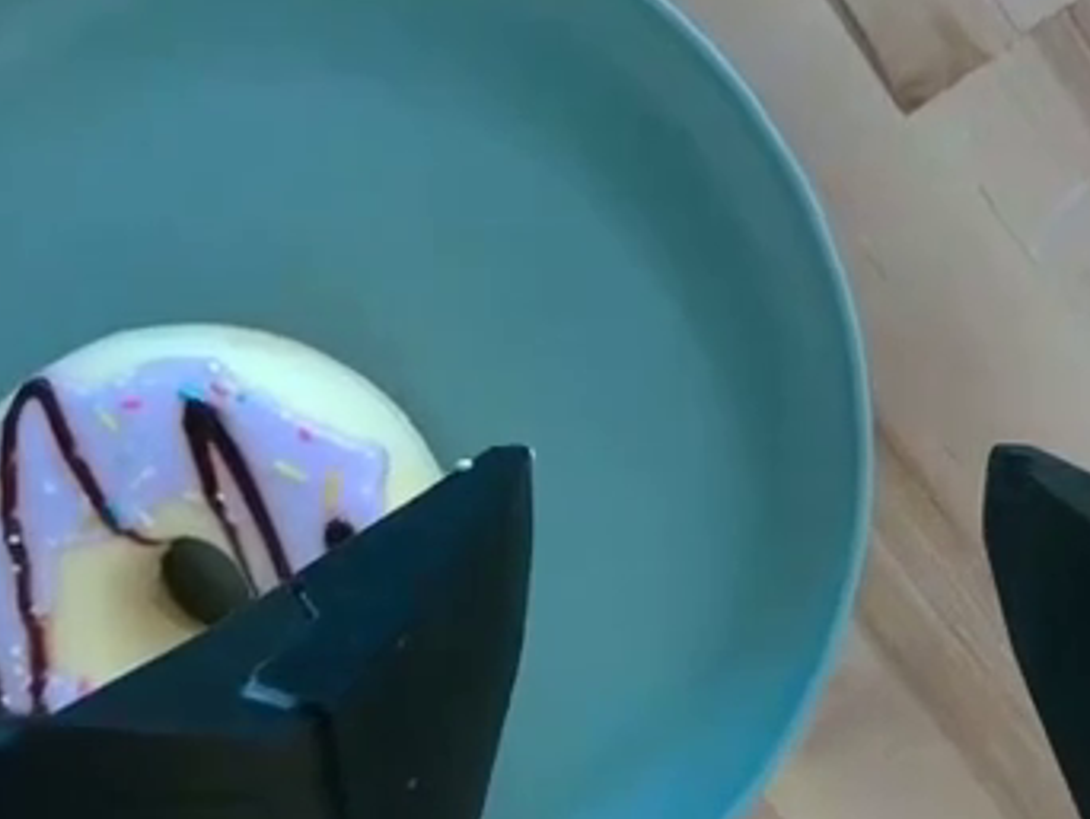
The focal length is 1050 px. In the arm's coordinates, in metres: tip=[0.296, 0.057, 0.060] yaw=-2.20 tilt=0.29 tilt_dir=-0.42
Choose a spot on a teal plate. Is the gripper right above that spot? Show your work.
Teal plate: pixel (259, 90)
Where the gripper would land: (772, 417)
Gap right in the picture ≈ -0.086 m
Gap up in the picture ≈ 0.054 m
Picture right, in the arm's axes = (cos(yaw), sin(yaw)) = (cos(-2.20), sin(-2.20)) = (-0.589, -0.808)
Picture up, in the arm's axes = (-sin(yaw), cos(yaw)) = (0.808, -0.589)
Move = gap right · picture right + gap up · picture up = -0.086 · (-0.589, -0.808) + 0.054 · (0.808, -0.589) = (0.094, 0.038) m
Target = tip + move = (0.296, 0.057) + (0.094, 0.038) = (0.390, 0.095) m
Length of the move = √(0.094² + 0.038²) = 0.101 m
Lined up (within 0.02 m)? 0.101 ≥ 0.02, so no
